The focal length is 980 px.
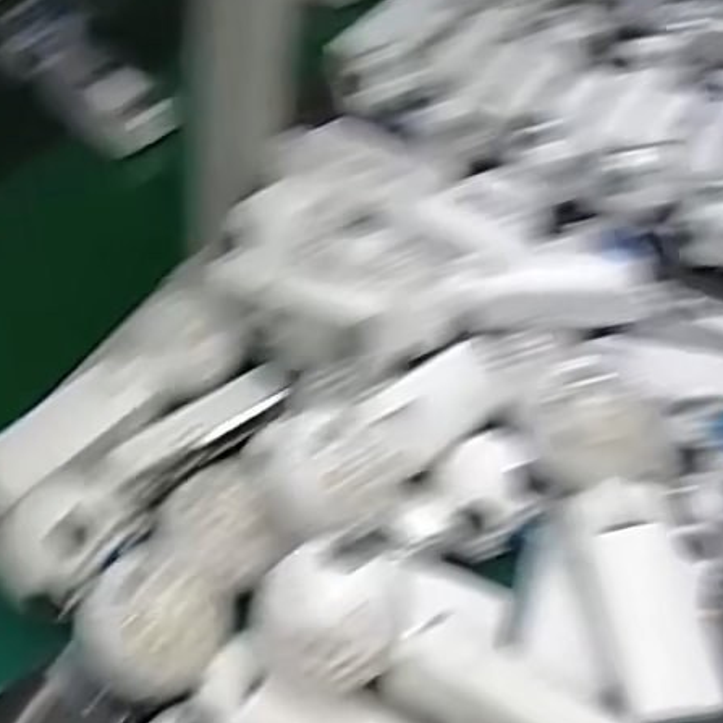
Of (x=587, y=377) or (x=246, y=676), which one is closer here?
(x=246, y=676)

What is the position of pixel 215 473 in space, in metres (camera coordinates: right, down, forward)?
(-0.072, 0.055, 0.479)

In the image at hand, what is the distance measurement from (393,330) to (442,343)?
0.033m

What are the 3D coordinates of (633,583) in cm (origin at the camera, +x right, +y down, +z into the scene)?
(12.4, 10.2, 46.8)

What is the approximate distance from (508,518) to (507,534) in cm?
2.1

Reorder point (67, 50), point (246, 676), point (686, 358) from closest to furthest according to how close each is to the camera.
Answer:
point (246, 676) → point (686, 358) → point (67, 50)

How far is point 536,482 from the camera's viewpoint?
501 millimetres

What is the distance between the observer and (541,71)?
80.0cm

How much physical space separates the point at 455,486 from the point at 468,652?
0.091 meters

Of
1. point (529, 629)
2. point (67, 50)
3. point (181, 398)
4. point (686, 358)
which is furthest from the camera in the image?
point (67, 50)

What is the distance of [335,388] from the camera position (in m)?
0.537

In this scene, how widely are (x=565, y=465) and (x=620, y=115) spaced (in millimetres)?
390

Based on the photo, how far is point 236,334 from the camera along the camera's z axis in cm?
55.3

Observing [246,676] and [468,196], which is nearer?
[246,676]

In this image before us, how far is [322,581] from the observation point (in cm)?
42.4

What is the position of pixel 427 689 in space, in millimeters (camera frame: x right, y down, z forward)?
(29, 145, 439)

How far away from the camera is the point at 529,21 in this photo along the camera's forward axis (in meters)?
0.842

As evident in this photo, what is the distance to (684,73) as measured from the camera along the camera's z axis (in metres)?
0.825

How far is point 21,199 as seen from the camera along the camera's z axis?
72.8 cm

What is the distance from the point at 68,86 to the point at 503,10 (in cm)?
36.9

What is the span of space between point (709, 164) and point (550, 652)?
459mm

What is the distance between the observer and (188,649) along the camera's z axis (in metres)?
0.433
